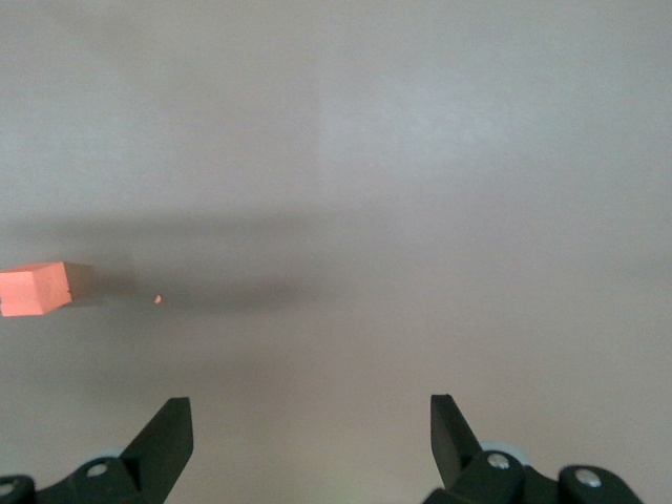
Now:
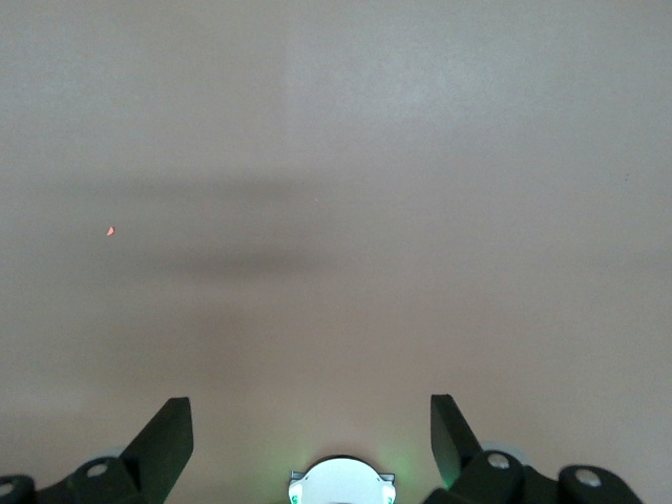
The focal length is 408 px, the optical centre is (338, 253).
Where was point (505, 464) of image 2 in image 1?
on the gripper
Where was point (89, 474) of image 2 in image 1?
on the gripper
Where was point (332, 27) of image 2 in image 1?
[357, 77]
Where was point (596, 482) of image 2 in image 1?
on the gripper
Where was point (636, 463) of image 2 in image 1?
out of view
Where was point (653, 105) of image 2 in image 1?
out of view
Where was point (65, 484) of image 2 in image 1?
on the gripper
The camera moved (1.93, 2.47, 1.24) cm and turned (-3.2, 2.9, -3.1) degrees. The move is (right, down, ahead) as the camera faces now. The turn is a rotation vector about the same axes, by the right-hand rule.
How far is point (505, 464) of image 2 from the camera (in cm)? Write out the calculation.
Same point in image 1: it moves with the camera, so can't triangulate
Estimated depth ≈ 10.1 cm
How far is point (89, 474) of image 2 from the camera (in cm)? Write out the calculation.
Same point in image 1: it moves with the camera, so can't triangulate
Estimated depth ≈ 10.2 cm
